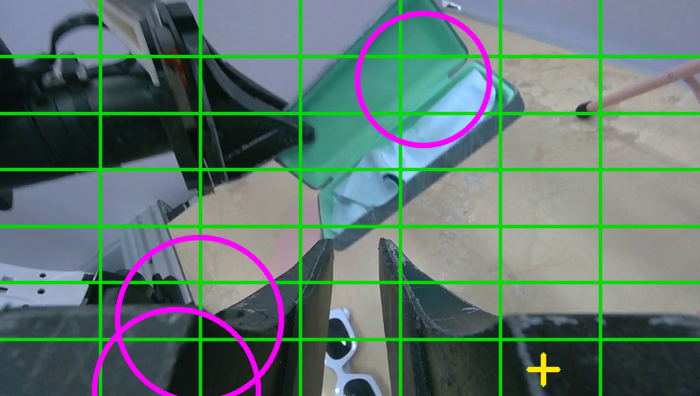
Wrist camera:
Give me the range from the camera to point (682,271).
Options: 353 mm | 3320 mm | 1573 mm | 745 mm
353 mm
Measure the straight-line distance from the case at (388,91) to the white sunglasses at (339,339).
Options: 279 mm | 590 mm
279 mm
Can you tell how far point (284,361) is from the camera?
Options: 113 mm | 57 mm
57 mm
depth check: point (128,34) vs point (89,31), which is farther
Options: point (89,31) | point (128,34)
point (89,31)
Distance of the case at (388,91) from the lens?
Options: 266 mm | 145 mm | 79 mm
266 mm
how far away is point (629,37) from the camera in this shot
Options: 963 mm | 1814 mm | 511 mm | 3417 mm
511 mm
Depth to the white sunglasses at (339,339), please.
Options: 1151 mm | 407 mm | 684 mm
407 mm
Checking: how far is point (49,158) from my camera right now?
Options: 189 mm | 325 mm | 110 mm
189 mm
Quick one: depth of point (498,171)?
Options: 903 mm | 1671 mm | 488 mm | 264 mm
488 mm
